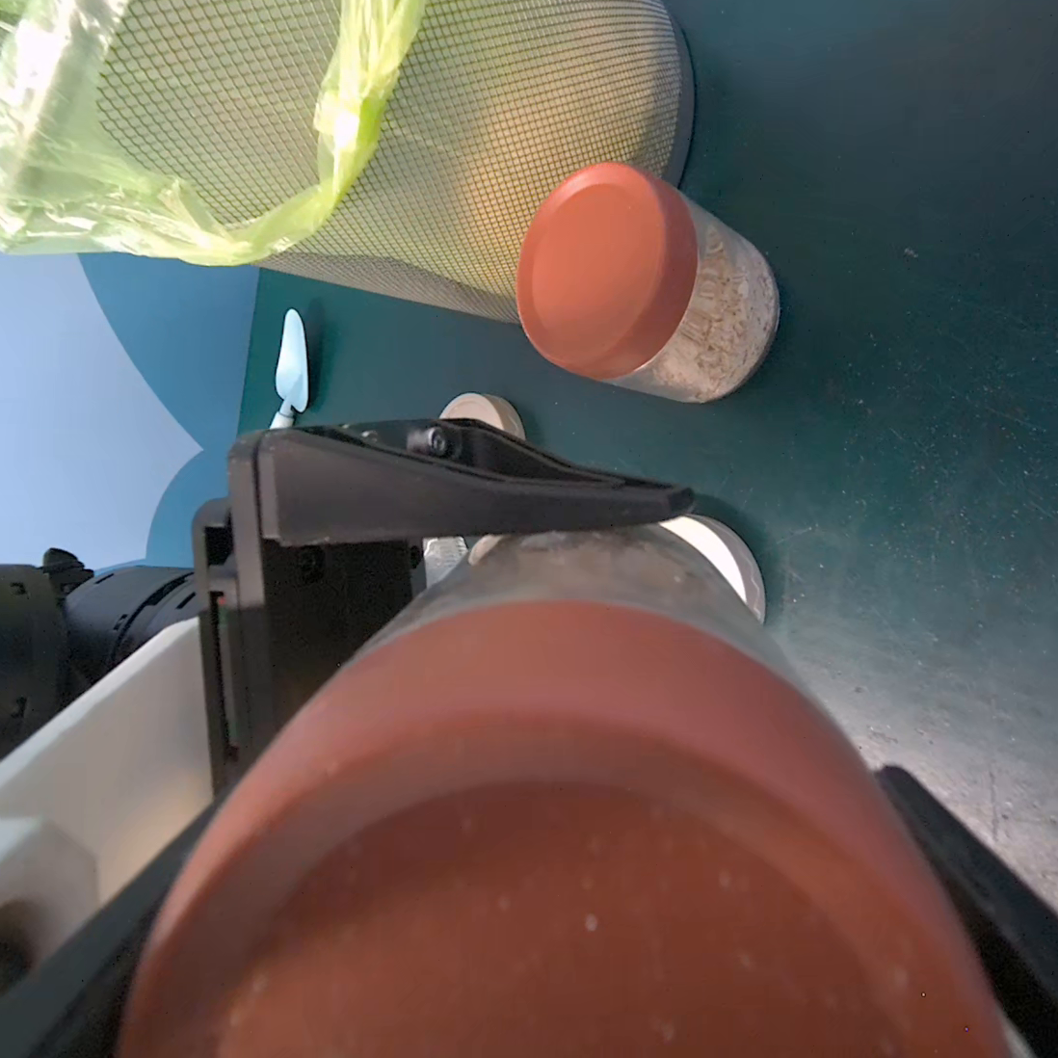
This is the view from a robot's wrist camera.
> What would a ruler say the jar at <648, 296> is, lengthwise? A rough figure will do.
5 inches
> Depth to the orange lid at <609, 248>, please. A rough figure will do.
10 inches
